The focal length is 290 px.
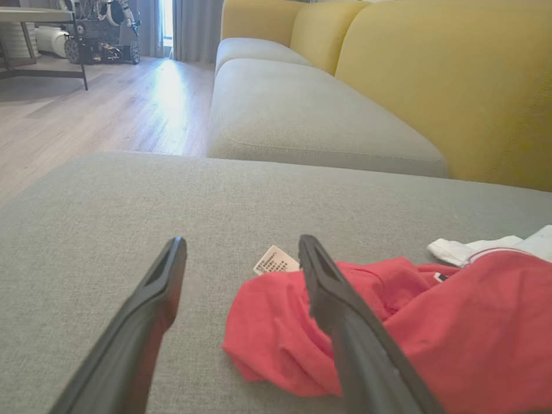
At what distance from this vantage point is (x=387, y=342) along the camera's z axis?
0.07 metres

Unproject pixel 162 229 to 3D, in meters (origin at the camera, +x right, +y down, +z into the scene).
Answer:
(-0.112, 0.022, 0.269)

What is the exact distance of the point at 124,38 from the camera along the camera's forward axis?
2.73 m

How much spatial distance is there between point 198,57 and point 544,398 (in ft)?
12.61

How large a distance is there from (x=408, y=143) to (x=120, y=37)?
312.7 cm

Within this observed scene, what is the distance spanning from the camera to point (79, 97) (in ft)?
5.56

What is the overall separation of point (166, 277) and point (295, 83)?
106.7cm

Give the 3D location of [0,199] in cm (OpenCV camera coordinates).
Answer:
(-88.6, -2.8, 79.8)

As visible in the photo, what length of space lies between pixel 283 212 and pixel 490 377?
21.4 cm

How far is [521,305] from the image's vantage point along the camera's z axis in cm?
19.2

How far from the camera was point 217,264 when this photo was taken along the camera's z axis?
9.50 inches

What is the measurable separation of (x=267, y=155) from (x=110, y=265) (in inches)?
17.15

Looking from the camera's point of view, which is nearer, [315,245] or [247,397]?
[315,245]

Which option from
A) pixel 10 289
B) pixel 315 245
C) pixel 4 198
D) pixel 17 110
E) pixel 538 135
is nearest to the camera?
pixel 315 245

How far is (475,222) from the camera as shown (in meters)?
0.37

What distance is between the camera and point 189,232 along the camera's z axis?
0.884 ft

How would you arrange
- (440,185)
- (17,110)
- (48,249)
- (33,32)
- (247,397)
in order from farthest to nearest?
(33,32) → (17,110) → (440,185) → (48,249) → (247,397)

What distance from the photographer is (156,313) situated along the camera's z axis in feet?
0.23

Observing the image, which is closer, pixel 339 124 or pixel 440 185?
pixel 440 185

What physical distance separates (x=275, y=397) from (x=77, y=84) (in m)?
2.48

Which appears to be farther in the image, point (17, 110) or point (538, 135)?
point (17, 110)

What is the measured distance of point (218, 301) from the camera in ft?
0.69

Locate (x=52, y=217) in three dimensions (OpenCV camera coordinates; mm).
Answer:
(-230, 10, 265)
